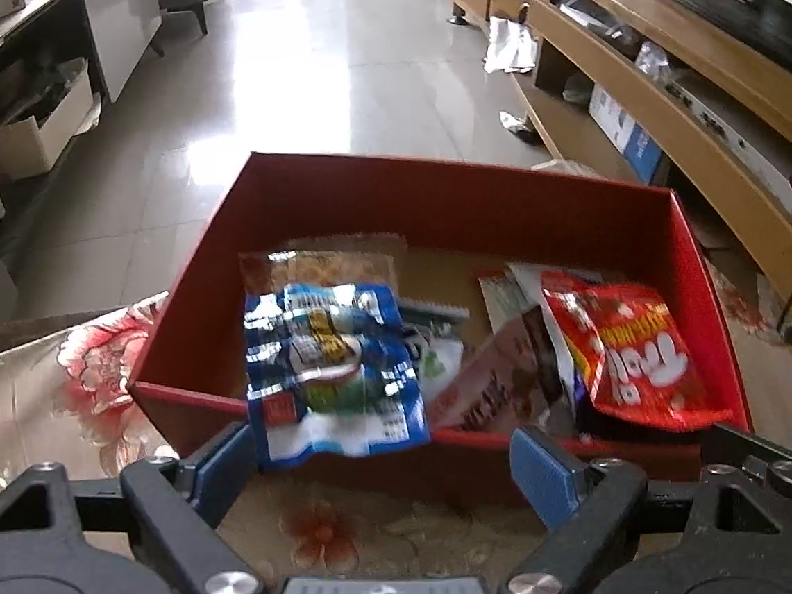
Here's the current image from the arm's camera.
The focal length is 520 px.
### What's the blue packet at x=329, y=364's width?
Around 6.6 cm.

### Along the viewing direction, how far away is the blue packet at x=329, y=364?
Around 19.9 cm.

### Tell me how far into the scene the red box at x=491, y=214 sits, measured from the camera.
Around 31.3 cm.

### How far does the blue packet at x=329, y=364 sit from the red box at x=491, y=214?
Around 16.5 cm.

